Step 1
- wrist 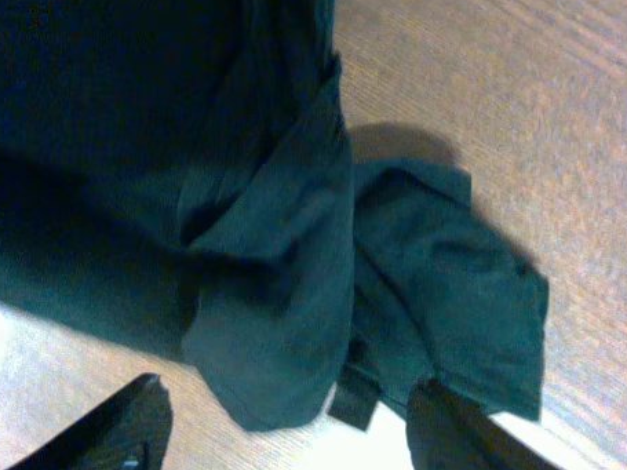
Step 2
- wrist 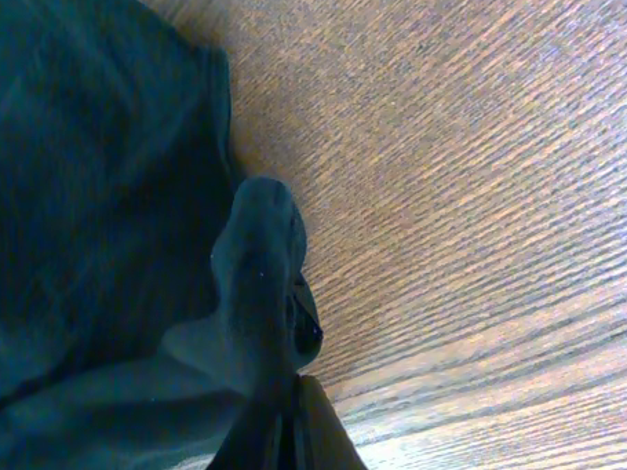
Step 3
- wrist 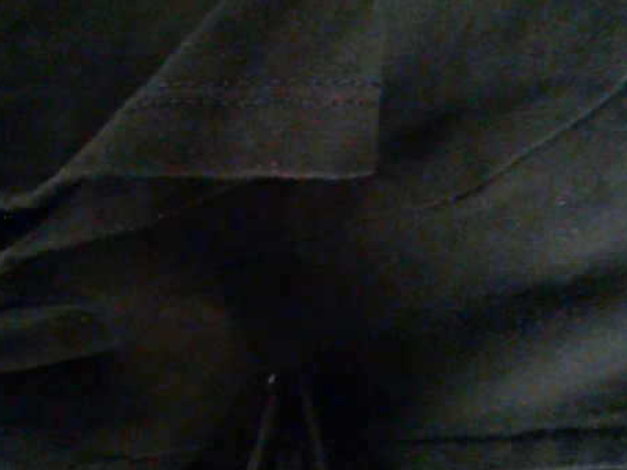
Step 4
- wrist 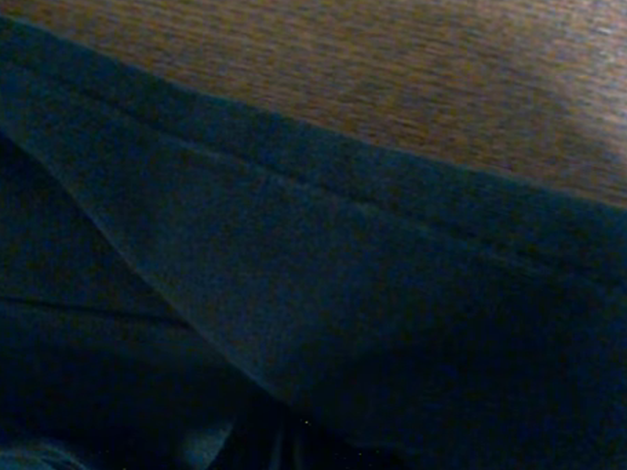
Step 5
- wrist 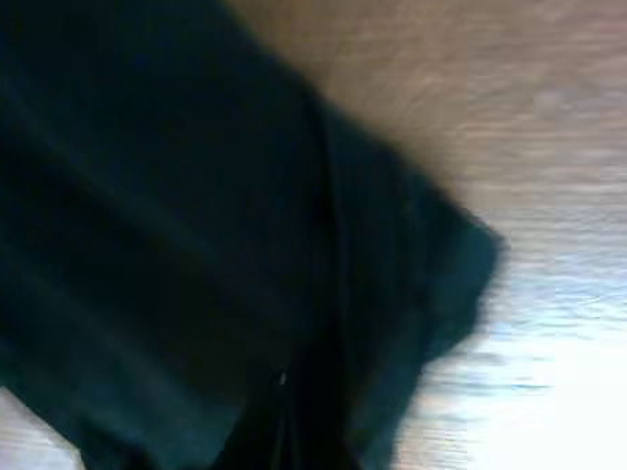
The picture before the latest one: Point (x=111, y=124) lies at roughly 9.0 cm from the camera.
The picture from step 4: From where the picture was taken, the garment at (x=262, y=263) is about 9.1 cm away.
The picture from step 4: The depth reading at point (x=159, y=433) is 11.0 cm.
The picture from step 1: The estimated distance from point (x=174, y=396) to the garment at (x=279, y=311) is 10.1 cm.
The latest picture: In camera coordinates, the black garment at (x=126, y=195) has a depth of 12.4 cm.
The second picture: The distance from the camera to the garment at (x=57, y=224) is 21.2 cm.
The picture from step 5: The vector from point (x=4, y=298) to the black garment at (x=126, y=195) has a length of 5.6 cm.
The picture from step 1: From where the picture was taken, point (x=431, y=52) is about 22.5 cm away.
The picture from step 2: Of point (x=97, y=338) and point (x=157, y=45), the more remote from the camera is point (x=97, y=338).
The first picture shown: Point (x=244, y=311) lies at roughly 17.7 cm from the camera.
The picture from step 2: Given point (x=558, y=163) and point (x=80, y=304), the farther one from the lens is point (x=80, y=304).
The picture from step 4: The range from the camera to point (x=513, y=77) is 8.1 cm.
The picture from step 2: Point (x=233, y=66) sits 15.9 cm from the camera.
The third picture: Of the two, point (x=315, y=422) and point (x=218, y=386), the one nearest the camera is point (x=315, y=422).
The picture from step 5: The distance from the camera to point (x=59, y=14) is 11.7 cm.
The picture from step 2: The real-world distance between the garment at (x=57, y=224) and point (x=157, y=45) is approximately 10.7 cm.
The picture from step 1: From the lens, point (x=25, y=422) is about 23.6 cm away.
